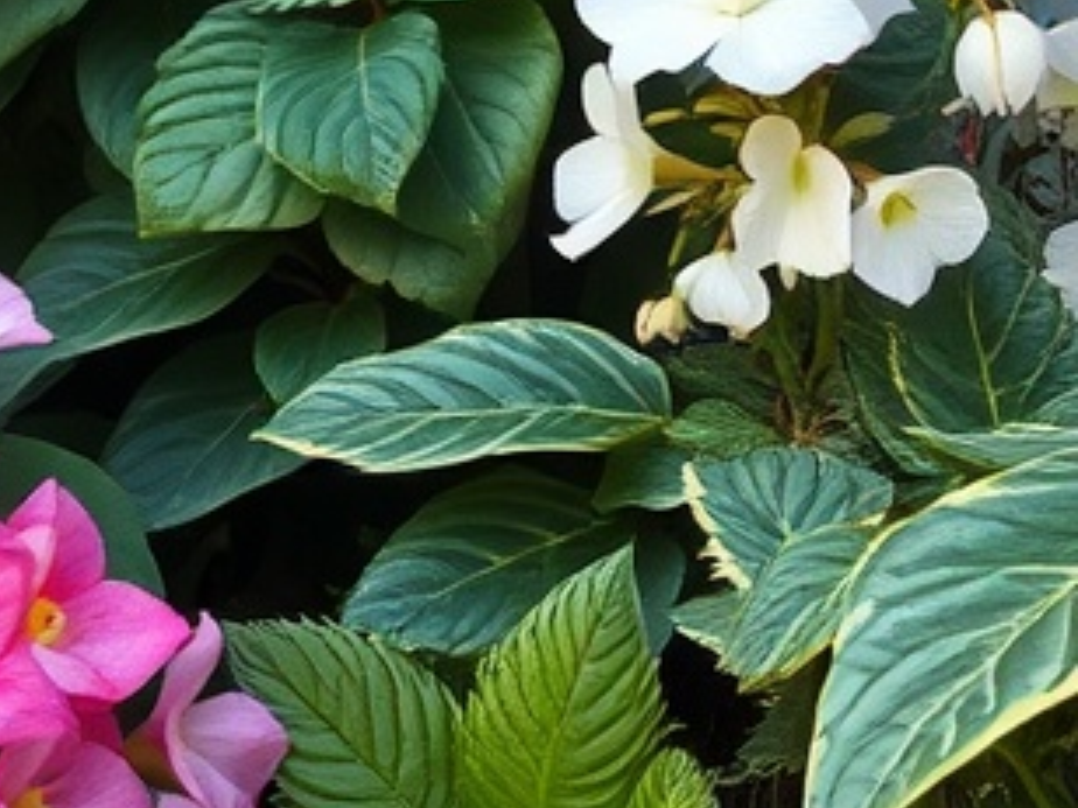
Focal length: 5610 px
Query: What's the actual width across the green leaf seen at (477, 400)?
A: 0.08 meters
B: 0.02 meters
C: 0.04 meters
Result: C: 0.04 meters
Query: How long is it, the green leaf seen at (477, 400)?
A: 0.18 meters
B: 0.12 meters
Result: B: 0.12 meters
Query: Along the viewing direction, how far away is the green leaf seen at (477, 400)?
A: 1.16 meters
B: 1.72 meters
Result: B: 1.72 meters
